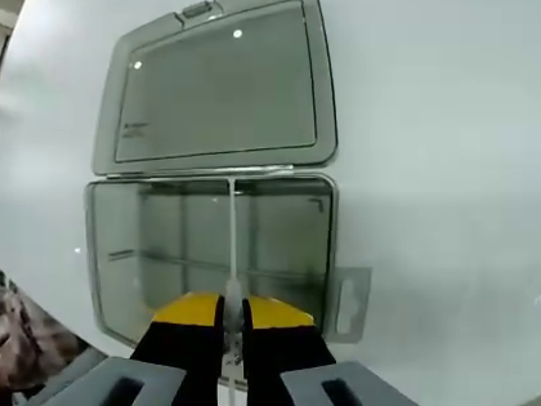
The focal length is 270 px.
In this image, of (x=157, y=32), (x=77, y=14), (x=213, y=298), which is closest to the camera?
(x=213, y=298)

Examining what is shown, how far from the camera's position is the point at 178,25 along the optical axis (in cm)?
15.0

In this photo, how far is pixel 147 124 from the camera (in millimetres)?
159

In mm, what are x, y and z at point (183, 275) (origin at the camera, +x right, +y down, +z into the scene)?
(-62, 54, 187)

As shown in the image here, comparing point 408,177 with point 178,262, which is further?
point 178,262

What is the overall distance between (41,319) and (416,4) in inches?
43.91

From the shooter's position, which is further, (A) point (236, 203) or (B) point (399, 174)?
(A) point (236, 203)

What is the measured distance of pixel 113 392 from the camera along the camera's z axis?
0.044 metres

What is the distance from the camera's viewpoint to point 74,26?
0.245 metres

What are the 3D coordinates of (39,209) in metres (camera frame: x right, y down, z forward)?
(-0.308, 0.018, 0.270)

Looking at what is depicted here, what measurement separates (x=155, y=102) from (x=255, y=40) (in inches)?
3.04

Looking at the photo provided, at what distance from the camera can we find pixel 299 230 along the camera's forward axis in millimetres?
158

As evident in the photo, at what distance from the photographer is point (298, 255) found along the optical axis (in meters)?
0.159

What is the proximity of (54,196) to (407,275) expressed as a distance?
1.168 feet

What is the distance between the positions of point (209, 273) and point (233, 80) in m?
0.126

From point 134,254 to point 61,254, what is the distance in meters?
0.149

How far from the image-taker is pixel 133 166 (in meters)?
0.157

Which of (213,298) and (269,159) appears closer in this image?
(213,298)

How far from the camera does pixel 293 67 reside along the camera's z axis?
0.126 meters

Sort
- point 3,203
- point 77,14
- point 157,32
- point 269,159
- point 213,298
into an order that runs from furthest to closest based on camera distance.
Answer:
point 3,203
point 77,14
point 157,32
point 269,159
point 213,298

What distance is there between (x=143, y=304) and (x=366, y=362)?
0.582 feet

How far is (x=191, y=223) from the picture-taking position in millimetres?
182

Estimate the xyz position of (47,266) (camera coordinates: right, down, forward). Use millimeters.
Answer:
(-295, 96, 270)
